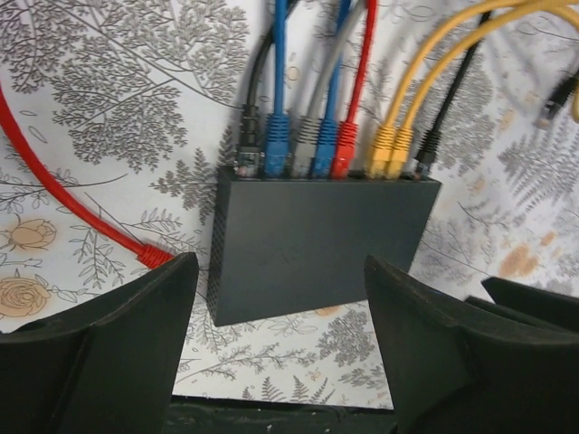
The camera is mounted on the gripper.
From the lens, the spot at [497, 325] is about 7.7 cm away.
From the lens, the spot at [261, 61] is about 18.1 cm away.
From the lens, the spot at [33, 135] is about 16.0 cm away.
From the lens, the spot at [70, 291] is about 20.1 cm away.
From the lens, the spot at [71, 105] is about 16.1 cm away.
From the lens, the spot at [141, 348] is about 9.4 cm away.
